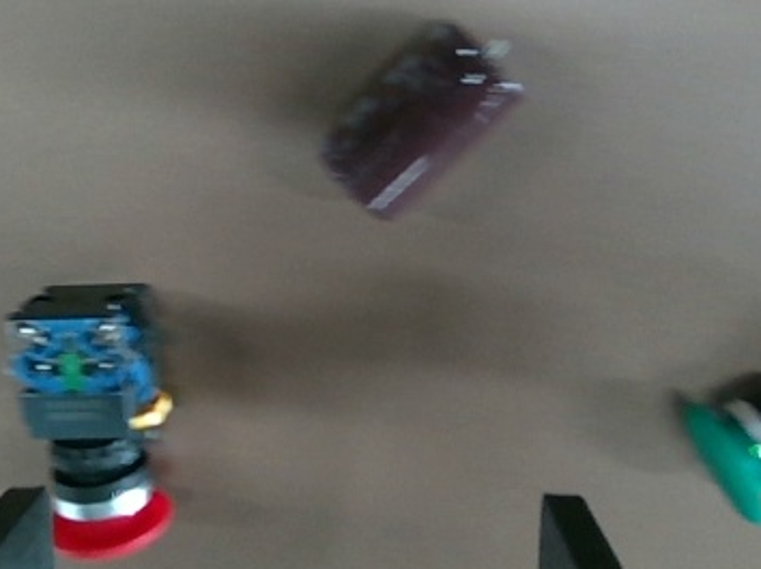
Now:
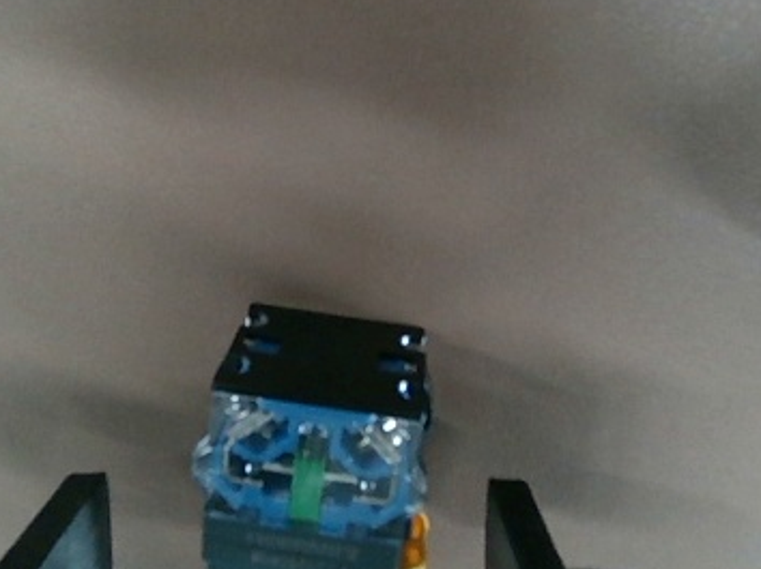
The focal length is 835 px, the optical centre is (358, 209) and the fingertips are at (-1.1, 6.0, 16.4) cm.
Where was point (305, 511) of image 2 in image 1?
[72, 384]
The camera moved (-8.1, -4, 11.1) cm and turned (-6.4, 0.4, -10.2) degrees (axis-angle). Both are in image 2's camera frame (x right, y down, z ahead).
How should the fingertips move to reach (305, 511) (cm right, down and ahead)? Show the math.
Same point in image 1: (72, 384)
Lens distortion: small
With the camera's turn undone = (72, 384) rotated by (6.4, -0.4, 10.2) degrees = (51, 236)
Disparity in y = 236 - 511 = -275 px
Pixels from centre = 236 - 209 = 27 px
Depth = (focal length * move down - pixels from centre * move ahead) / disparity = (835 * (-4) - 27 * 11.1) / (-275) = (-3340 - 299.7) / (-275) = -3639.7 / (-275) = 13.2 cm
Right of the camera = (x - centre x) * depth / focal length = (305 - 358) * 13.2 / 835 = -0.8 cm
Down from the camera = (y - centre y) * depth / focal length = (511 - 209) * 13.2 / 835 = 4.8 cm
Offset = (right, down, depth) - fingertips = (-0.8, 4.8, 13.2) - (-1.1, 6.0, 16.4) = (0.3, -1.2, -3.2) cm
Is that point where the fingertips would close? maybe
